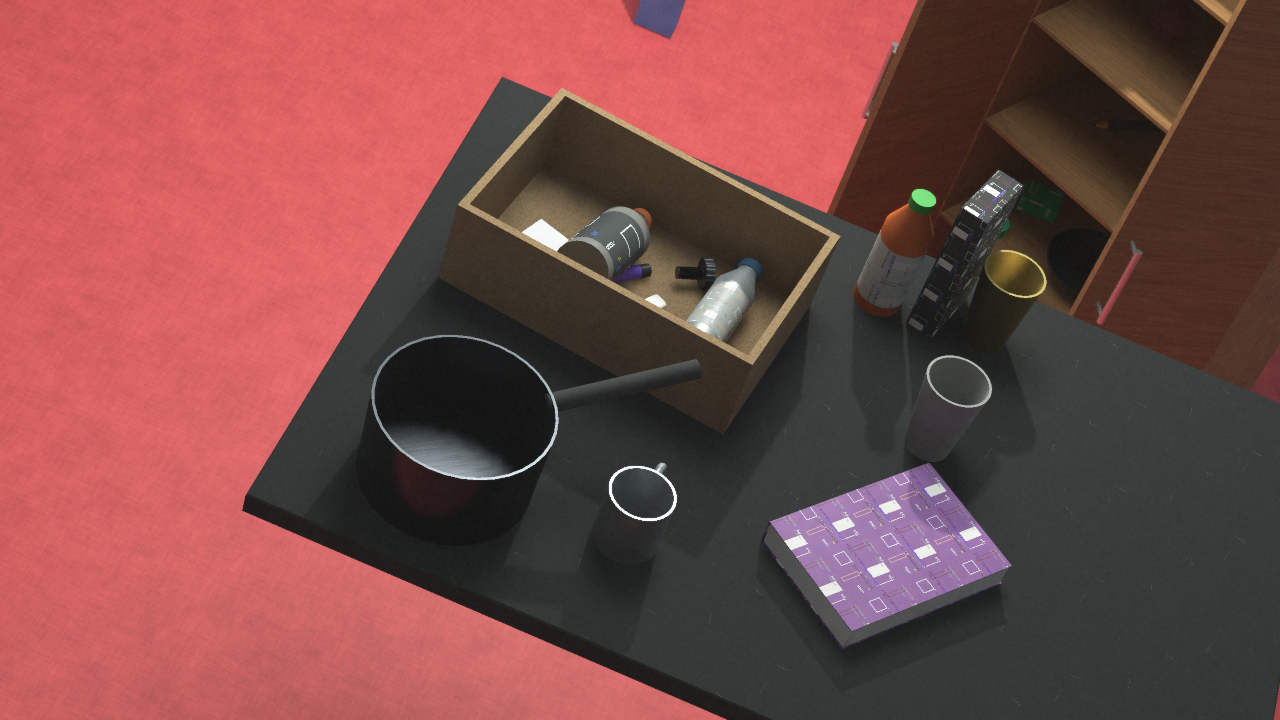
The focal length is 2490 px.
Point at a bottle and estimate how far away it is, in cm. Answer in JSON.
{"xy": [896, 256], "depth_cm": 296.0}
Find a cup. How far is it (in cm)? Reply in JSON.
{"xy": [946, 406], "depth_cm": 280.7}
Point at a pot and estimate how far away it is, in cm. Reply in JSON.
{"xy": [469, 433], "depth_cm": 273.6}
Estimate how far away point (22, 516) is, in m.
3.655
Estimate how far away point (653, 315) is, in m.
2.772
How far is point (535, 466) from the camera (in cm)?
258.9
